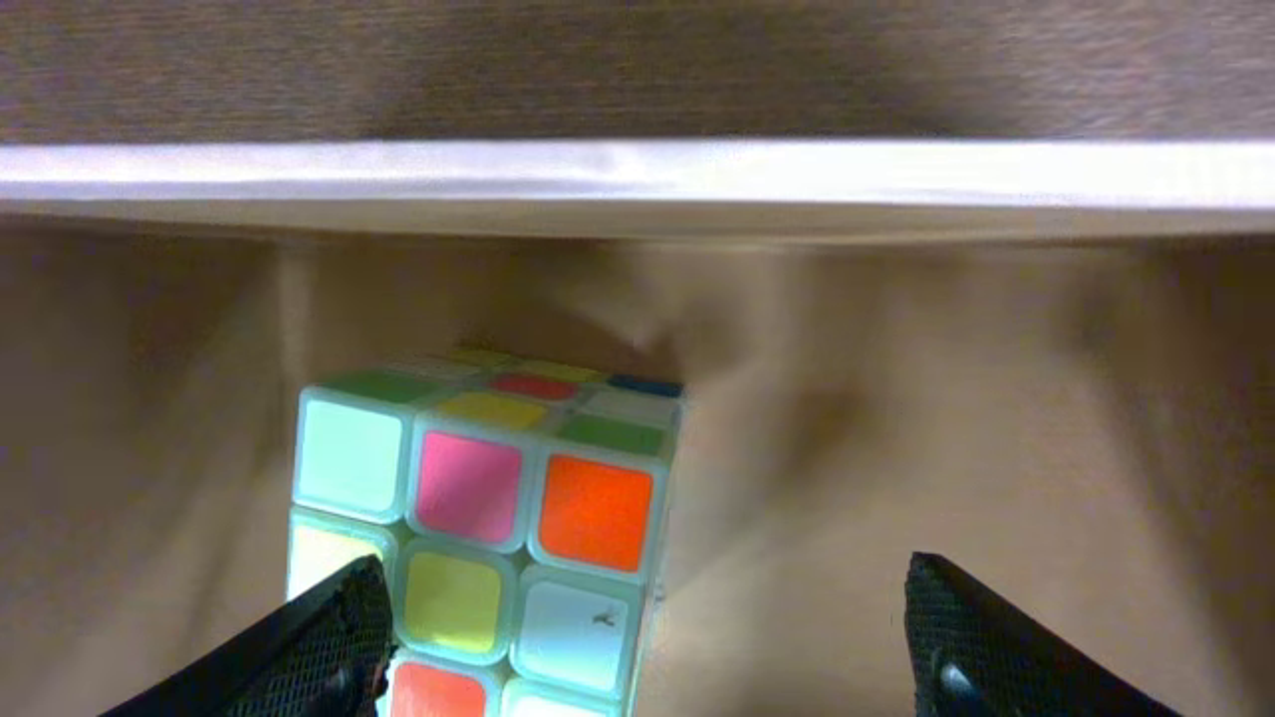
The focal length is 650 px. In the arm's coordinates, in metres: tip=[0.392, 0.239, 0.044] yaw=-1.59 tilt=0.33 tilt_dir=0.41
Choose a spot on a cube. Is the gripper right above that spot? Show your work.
Cube: at (479, 548)
Going straight down, the gripper lands at: (632, 586)
Error right in the image ~ -0.024 m
Error up in the image ~ 0.005 m
Image right, in the arm's axes = (cos(yaw), sin(yaw)) = (cos(-1.59), sin(-1.59)) = (-0.019, -1.000)
Image up, in the arm's axes = (-sin(yaw), cos(yaw)) = (1.000, -0.019)
Move = error right * image right + error up * image up = -0.024 * (-0.019, -1.000) + 0.005 * (1.000, -0.019) = (0.005, 0.024) m
Target = tip + move = (0.392, 0.239) + (0.005, 0.024) = (0.397, 0.263) m
Length of the move = sqrt(0.005**2 + 0.024**2) = 0.025 m
Lined up (within 0.02 m)? 0.025 >= 0.02, so no
